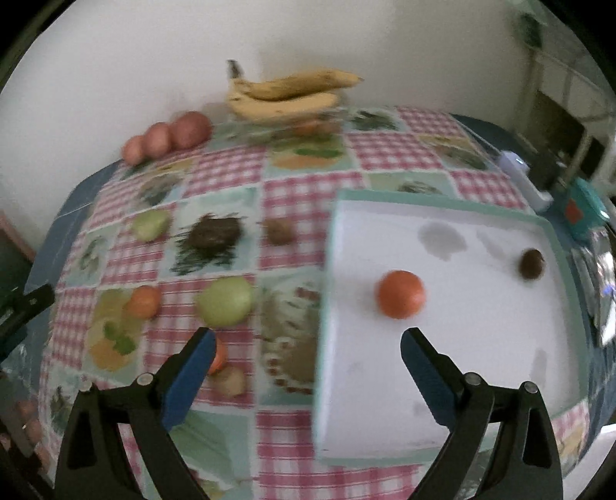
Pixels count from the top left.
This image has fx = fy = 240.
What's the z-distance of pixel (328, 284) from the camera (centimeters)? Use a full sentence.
Pixel (328, 284) is at a depth of 17.7 centimetres.
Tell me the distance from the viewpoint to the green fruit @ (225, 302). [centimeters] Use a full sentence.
The z-distance from the camera to the green fruit @ (225, 302) is 17.7 centimetres.
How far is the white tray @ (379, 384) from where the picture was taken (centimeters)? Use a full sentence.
In camera coordinates, the white tray @ (379, 384) has a depth of 15.9 centimetres.
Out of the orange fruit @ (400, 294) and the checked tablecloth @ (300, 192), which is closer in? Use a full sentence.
Between the orange fruit @ (400, 294) and the checked tablecloth @ (300, 192), the one that comes first in depth is the orange fruit.
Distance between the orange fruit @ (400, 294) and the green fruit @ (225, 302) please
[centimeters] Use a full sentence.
distance from the orange fruit @ (400, 294) to the green fruit @ (225, 302) is roughly 13.3 centimetres
